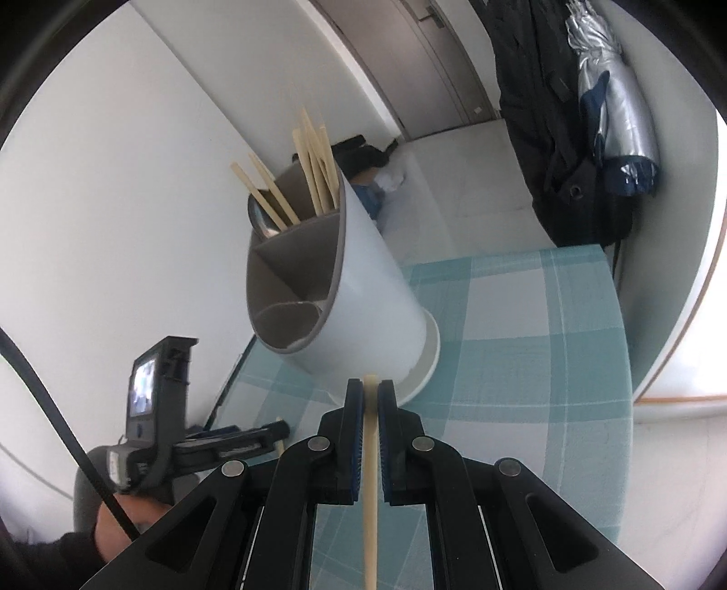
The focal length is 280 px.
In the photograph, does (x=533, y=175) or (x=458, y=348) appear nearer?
(x=458, y=348)

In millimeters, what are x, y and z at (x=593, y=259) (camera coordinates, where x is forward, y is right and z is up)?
(193, 202, 51)

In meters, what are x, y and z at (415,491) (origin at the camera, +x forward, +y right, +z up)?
(0.064, 0.012, -0.047)

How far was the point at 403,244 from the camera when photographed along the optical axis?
111.2 centimetres

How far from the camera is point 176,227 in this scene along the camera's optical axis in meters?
0.843

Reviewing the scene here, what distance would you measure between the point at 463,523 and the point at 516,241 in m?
0.941

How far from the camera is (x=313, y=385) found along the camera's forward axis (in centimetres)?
27.7

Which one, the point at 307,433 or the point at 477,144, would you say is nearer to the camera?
the point at 307,433

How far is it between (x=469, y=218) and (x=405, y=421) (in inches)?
42.53

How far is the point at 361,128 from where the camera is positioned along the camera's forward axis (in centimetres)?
175.9

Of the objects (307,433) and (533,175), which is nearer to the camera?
(307,433)

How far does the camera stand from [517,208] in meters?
0.913

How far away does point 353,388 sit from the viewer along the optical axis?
113mm

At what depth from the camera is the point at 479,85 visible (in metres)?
1.457

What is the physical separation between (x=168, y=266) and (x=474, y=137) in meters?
1.945

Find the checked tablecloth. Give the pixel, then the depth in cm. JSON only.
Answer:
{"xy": [523, 354], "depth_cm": 18.7}

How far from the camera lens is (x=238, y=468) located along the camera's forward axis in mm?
64

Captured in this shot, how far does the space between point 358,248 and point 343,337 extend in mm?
49

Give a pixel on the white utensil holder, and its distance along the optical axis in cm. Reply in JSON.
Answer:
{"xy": [364, 309], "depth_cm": 15.3}
